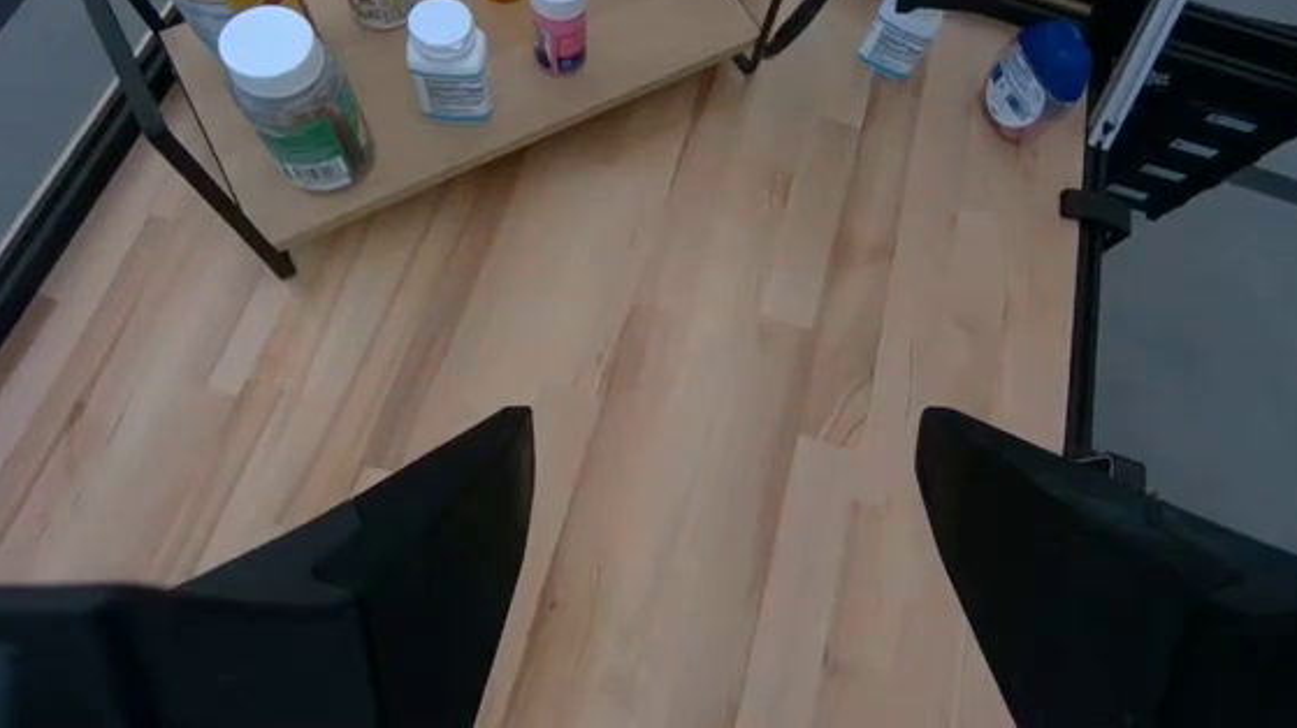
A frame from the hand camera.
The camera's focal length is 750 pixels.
**In standard image coordinates, is the x value of the white-capped bottle @ (444, 35) greater than half the image width?**
No.

**From the middle of the image, which direction, left or right, should a sideways sweep go so that it reaches the border having never met the white cap @ (270, 42)?**
Right.

